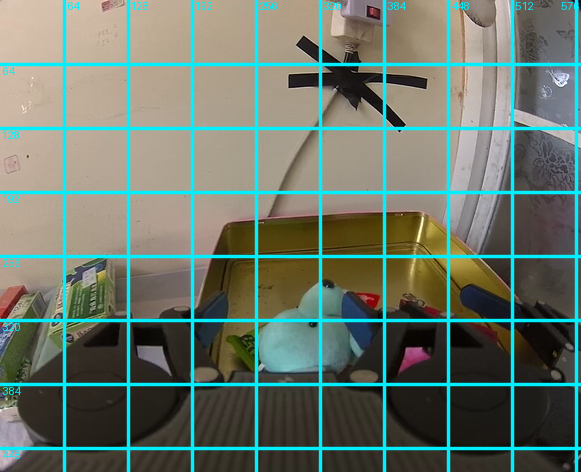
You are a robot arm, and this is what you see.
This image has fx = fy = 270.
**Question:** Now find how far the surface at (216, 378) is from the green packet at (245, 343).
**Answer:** Approx. 18.5 centimeters.

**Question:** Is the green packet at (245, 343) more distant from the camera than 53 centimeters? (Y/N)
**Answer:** N.

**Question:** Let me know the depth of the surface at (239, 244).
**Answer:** Approx. 38.2 centimeters.

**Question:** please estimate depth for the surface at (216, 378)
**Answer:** Approx. 6.0 centimeters.

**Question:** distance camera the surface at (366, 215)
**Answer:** Approx. 38.1 centimeters.

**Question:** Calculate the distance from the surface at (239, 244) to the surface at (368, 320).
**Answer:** Approx. 29.8 centimeters.

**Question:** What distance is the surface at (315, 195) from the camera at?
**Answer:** Approx. 39.5 centimeters.

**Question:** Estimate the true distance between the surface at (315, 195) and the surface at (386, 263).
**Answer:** Approx. 14.9 centimeters.

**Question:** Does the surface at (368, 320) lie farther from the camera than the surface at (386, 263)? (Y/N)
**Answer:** N.

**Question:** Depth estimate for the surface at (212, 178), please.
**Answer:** Approx. 34.2 centimeters.

